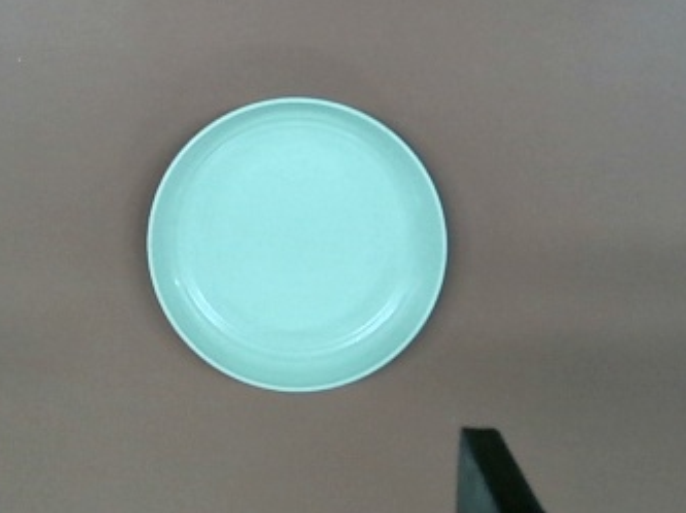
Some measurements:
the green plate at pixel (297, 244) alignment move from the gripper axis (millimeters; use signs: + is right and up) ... 24, -45
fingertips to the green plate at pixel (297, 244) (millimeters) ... 382
